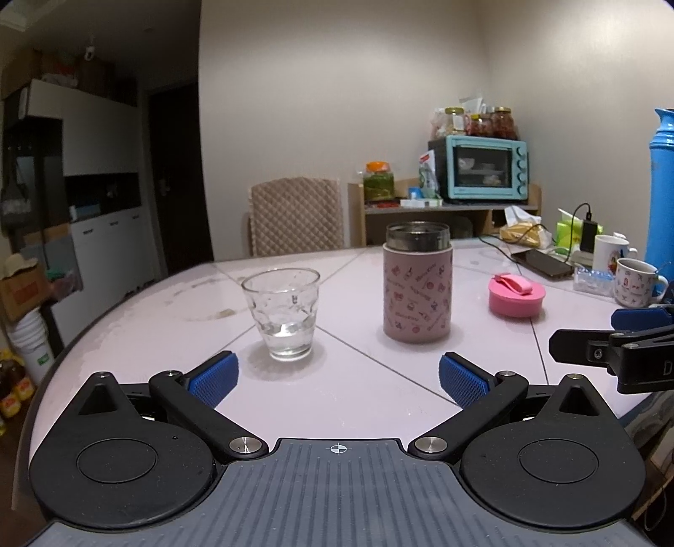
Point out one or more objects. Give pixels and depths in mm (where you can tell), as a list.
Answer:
- bottle (417, 284): 336 mm
- pink cap (516, 297): 376 mm
- desk (139, 312): 495 mm
- glass (287, 314)

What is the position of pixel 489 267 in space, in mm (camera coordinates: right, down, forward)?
(317, -18, 611)

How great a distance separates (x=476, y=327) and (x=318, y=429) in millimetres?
248

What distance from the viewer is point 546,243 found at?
711 mm

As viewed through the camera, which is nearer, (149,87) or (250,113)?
(250,113)

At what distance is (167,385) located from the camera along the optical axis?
3.33 inches

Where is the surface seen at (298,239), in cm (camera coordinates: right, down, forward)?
(-18.4, -16.7, 141.7)

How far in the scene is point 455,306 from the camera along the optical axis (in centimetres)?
44.8

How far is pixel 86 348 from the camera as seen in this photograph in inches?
14.30

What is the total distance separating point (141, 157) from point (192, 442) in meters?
3.407

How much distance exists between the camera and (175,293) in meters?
0.579

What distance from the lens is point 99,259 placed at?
6.298 ft

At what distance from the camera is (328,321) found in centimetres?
43.0

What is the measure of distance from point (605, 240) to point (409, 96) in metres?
1.282

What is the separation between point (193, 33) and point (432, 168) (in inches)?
92.34

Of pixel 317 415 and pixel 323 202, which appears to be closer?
pixel 317 415

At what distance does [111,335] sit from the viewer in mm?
406

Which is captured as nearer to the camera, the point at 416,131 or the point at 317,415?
the point at 317,415
